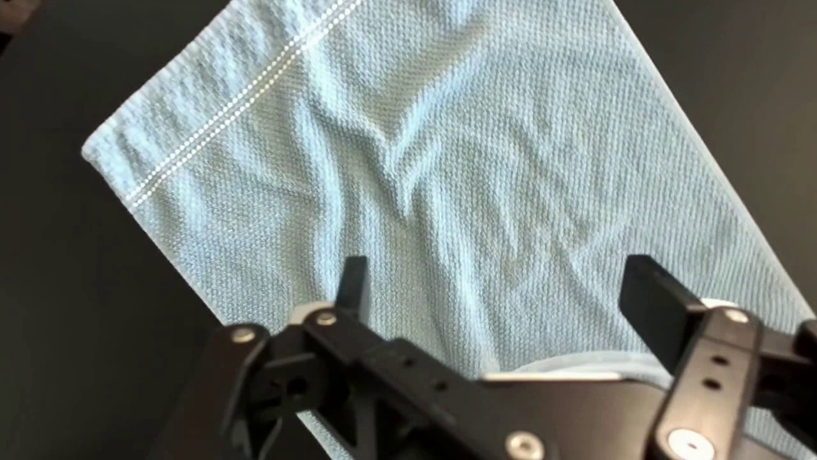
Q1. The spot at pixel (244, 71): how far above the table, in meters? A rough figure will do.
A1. 0.00 m

